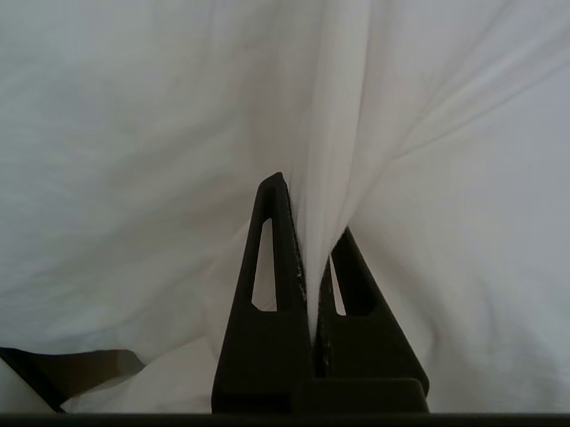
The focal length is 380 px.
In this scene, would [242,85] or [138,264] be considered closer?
[242,85]

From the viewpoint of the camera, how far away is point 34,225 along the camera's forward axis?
159mm

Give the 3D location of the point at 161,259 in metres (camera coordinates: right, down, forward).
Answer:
(-0.058, 0.022, 0.180)

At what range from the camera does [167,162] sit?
6.19 inches

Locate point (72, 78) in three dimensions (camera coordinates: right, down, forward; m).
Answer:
(-0.079, -0.050, 0.139)

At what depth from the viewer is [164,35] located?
0.14 m

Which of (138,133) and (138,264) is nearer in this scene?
(138,133)

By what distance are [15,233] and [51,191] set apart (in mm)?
27

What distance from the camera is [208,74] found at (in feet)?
0.49

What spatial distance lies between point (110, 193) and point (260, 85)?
0.08 metres

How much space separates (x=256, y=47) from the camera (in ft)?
0.48

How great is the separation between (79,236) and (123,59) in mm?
77

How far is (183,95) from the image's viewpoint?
150 millimetres

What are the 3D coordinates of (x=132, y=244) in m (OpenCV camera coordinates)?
(-0.069, 0.014, 0.172)

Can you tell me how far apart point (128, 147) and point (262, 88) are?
58 mm

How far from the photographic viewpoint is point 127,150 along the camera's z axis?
152mm

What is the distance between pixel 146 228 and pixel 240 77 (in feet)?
0.25

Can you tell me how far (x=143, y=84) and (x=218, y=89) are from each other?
1.13 inches

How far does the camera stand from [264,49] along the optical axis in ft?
0.48

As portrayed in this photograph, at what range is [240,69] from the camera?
148 mm
